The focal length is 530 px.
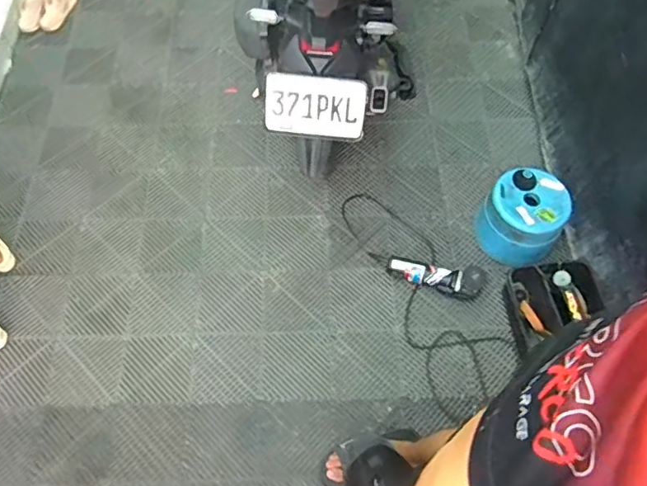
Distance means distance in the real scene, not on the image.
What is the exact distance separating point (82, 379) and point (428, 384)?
38.09 inches

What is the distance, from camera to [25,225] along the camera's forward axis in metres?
1.696

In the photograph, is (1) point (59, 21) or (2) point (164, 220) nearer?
(2) point (164, 220)

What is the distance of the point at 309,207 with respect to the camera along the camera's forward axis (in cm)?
175.3

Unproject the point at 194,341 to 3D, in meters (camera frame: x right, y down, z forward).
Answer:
(-0.372, 0.285, 1.545)

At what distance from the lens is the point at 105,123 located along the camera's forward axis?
1.912m

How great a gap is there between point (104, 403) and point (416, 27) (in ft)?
5.981

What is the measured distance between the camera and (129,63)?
2.012m

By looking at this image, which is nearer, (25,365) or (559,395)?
(559,395)

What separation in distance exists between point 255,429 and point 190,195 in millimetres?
784

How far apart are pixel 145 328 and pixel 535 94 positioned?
59.92 inches

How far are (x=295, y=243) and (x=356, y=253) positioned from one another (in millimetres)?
197

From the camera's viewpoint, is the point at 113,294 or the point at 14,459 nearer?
the point at 14,459

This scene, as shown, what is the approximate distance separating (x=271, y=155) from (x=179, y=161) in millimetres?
315

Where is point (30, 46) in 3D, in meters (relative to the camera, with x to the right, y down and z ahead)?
(-1.124, -0.753, 2.089)

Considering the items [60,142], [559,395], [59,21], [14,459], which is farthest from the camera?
[59,21]

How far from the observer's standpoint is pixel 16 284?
5.245 feet

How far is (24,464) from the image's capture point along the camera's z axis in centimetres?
138.0

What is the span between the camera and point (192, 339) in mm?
1547

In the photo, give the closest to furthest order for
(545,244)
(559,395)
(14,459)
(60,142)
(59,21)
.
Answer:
(559,395), (14,459), (545,244), (60,142), (59,21)

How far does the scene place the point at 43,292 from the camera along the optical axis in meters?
1.588

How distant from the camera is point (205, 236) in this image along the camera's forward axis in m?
1.705

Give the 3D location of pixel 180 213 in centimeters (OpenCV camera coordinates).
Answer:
(-46.0, -9.5, 173.7)
